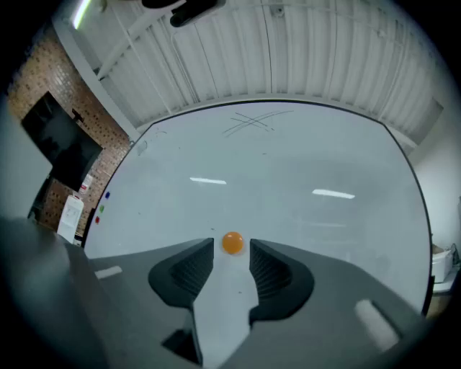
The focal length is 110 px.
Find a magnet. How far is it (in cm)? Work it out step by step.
Location: (232, 243)
Endpoints: (232, 231), (232, 254)
Size in pixels = 254 - 231 = 23 px
Actual size ≈ 3.2 cm
Distance = focal length × actual size / size in pixels = 110 × 3.2 / 23 = 15.3 cm
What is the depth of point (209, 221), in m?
0.168
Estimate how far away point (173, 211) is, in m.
0.194
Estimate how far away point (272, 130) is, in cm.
24.8
